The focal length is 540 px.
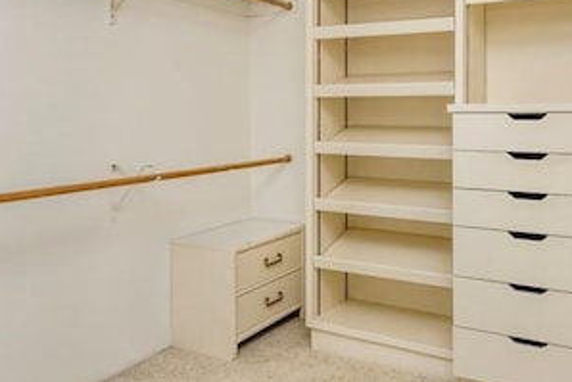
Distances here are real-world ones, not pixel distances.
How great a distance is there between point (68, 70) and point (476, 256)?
175 cm

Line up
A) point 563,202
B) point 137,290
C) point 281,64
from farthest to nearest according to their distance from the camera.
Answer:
point 281,64
point 137,290
point 563,202

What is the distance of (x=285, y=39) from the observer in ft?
9.93

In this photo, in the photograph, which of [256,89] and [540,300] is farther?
[256,89]

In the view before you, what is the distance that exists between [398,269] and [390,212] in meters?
0.25

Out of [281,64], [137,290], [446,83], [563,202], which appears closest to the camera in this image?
[563,202]

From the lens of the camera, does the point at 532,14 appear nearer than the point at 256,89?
Yes

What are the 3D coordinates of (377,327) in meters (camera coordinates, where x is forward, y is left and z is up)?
(2.56, -0.43, -0.61)

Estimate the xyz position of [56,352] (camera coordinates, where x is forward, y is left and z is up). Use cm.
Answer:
(226, 86, -60)

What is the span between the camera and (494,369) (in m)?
2.06

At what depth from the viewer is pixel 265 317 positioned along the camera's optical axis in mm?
2788

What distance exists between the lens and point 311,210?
2.61 meters

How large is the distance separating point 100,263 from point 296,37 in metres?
1.55

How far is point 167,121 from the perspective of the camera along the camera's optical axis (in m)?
2.65

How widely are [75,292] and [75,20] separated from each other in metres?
1.09

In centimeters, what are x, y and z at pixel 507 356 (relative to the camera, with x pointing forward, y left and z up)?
(203, -83, -60)

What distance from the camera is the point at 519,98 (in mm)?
2351

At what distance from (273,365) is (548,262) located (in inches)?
50.0

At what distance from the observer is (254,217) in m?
3.25

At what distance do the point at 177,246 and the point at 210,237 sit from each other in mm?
173

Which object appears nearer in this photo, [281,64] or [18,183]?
[18,183]

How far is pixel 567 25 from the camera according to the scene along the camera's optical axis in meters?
2.21

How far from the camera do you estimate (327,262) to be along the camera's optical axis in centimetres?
260
